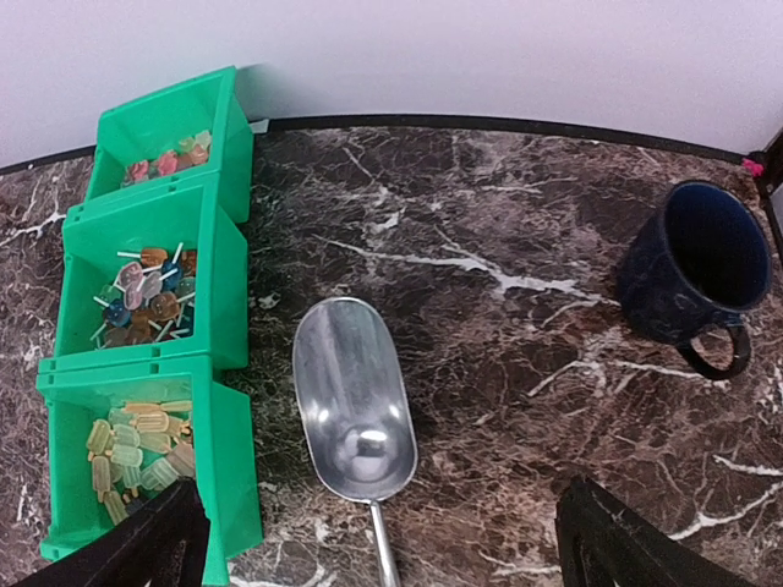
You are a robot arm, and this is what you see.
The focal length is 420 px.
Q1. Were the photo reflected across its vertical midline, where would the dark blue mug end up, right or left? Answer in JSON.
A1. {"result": "left"}

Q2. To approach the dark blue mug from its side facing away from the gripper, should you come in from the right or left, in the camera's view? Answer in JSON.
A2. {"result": "right"}

